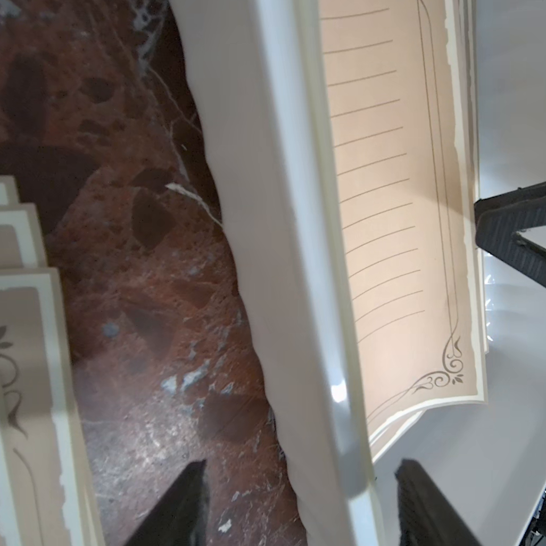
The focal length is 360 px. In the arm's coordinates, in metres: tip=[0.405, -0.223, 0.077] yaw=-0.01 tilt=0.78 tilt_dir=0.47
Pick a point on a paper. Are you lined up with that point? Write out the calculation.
Paper: pixel (396, 61)
Spot straight below the gripper: (199, 395)
Offset right in the picture ≈ 0.103 m
Offset up in the picture ≈ 0.138 m
Picture right, in the arm's axes = (cos(yaw), sin(yaw)) = (cos(-0.01), sin(-0.01)) = (1.000, -0.010)
Picture up, in the arm's axes = (-sin(yaw), cos(yaw)) = (0.010, 1.000)
Move = offset right × picture right + offset up × picture up = 0.103 × (1.000, -0.010) + 0.138 × (0.010, 1.000) = (0.104, 0.137) m
New position = tip + move = (0.405, -0.223) + (0.104, 0.137) = (0.509, -0.086) m
Distance to move = √(0.104² + 0.137²) = 0.172 m
Lined up (within 0.02 m)? 0.172 ≥ 0.02, so no
